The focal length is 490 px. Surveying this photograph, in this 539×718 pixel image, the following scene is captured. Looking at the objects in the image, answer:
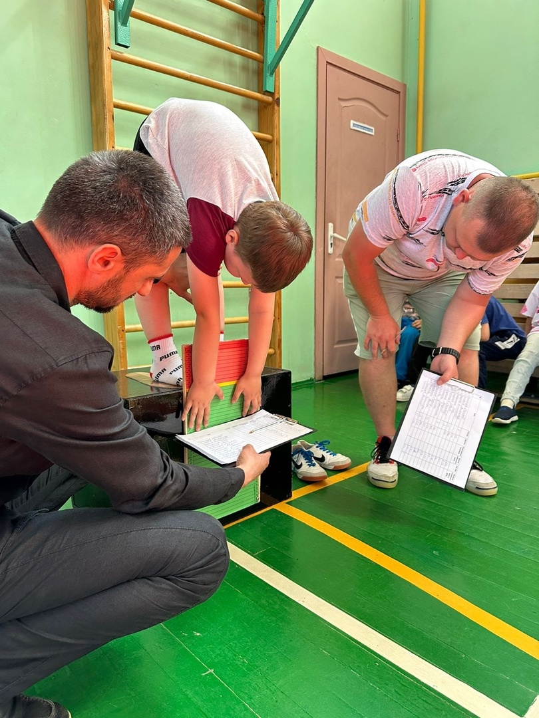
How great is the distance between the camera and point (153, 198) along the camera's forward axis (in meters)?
0.73

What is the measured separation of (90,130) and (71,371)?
1.93 metres

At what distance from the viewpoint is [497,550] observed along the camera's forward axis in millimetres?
1312

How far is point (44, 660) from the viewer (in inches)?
29.4

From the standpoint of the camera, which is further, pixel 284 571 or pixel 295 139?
pixel 295 139

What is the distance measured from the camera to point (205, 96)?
8.39ft

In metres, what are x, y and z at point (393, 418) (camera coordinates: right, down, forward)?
(0.44, 0.21, 1.75)

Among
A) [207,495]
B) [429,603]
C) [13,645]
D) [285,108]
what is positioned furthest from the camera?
[285,108]

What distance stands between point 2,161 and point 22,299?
5.55ft

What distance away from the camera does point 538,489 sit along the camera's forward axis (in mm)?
1678

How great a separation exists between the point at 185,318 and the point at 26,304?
1.98 metres

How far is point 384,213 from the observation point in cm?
140

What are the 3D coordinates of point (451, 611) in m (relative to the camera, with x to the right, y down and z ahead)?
(0.40, 0.56, 1.08)

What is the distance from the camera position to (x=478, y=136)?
3.40 m

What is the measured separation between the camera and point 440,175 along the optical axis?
138 cm

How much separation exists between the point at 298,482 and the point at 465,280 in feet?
2.92

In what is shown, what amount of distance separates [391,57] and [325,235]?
4.96 ft

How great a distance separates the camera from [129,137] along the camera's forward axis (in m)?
2.33

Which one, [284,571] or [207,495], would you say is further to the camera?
[284,571]

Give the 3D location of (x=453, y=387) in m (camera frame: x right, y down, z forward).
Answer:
(0.56, 0.09, 1.50)

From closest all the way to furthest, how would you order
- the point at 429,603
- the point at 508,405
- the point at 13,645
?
the point at 13,645 < the point at 429,603 < the point at 508,405

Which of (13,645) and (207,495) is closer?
(13,645)

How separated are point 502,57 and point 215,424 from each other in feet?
10.8
